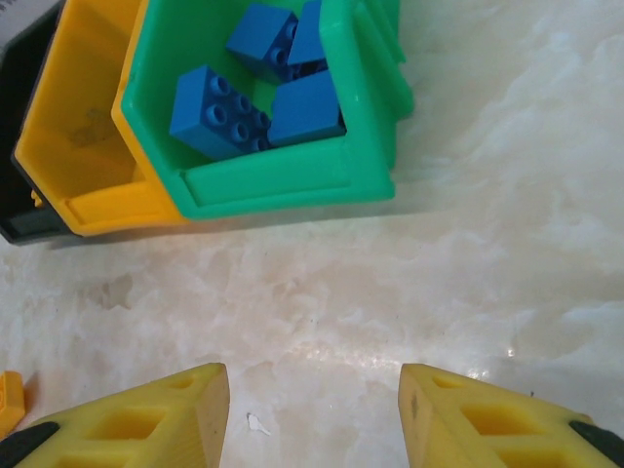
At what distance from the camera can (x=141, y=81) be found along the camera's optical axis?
0.602ft

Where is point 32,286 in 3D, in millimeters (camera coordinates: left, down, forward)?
(271, 46, 367)

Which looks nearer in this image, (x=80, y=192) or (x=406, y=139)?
(x=406, y=139)

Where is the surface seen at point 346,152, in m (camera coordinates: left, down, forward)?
(-0.013, -0.033, 0.148)

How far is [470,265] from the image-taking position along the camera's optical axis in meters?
0.156

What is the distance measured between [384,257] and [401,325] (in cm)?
3.1

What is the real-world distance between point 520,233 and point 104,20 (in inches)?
12.74

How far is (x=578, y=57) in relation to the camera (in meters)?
0.155

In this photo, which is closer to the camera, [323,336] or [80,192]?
[323,336]

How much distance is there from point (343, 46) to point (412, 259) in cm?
9.2

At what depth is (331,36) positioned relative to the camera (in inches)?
4.91

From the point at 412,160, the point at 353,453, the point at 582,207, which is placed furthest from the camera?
the point at 412,160

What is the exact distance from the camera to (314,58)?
187mm

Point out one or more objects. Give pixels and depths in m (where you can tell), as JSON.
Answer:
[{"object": "green bin", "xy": [284, 179], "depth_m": 0.171}, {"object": "orange brick", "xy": [8, 400]}]

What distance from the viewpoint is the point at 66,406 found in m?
0.283

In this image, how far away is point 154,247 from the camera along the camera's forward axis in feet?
0.907

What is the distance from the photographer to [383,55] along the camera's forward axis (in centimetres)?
14.6

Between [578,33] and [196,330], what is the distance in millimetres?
240
